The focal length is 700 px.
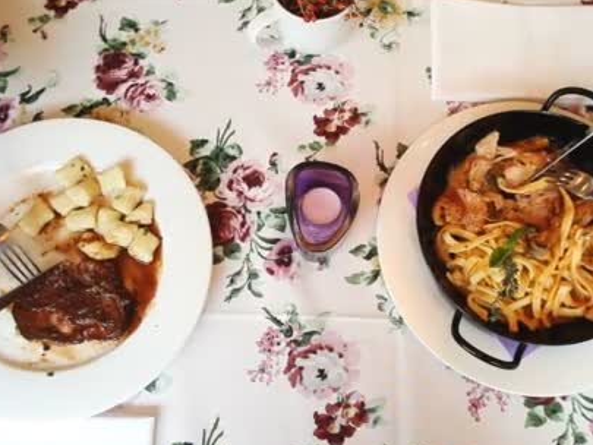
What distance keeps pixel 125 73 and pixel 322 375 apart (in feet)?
1.74

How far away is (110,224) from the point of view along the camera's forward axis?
37.1 inches

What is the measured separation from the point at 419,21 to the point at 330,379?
1.82 feet

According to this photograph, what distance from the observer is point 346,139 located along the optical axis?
1.01m

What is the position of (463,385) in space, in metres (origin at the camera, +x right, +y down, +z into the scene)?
(0.21, 0.21, 0.89)

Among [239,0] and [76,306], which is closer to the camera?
[76,306]

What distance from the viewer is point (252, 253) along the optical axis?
3.16ft

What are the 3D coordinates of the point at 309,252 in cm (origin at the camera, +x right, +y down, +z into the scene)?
(2, 4, 93)

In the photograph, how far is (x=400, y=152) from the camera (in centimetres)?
101

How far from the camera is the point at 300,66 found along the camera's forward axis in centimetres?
105

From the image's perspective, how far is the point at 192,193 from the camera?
96cm

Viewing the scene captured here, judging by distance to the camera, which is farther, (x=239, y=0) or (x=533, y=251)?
(x=239, y=0)

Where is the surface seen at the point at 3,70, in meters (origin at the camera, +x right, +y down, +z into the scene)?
(-0.44, -0.23, 1.06)

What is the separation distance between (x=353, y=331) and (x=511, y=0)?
57cm

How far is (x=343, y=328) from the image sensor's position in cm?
93

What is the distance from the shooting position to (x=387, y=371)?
2.98 feet

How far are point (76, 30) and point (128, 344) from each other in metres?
0.50

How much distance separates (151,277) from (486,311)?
436 mm

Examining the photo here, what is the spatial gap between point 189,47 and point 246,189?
0.81ft

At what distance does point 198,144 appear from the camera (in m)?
1.02
